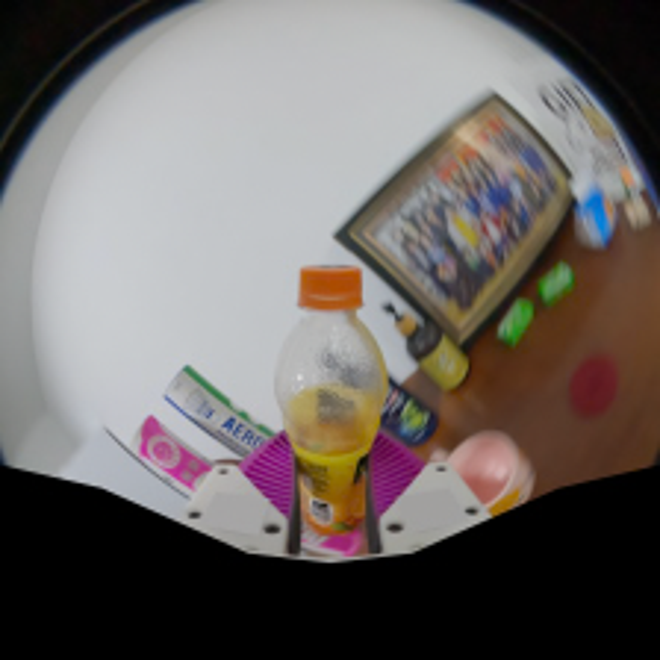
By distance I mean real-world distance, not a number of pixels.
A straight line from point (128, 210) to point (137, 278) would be 8.1 in long.
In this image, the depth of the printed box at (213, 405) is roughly 12.8 in.
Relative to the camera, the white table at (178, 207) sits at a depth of 19.4 in.
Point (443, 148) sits 15.3 in from the camera.
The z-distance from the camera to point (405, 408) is 15.3 in.
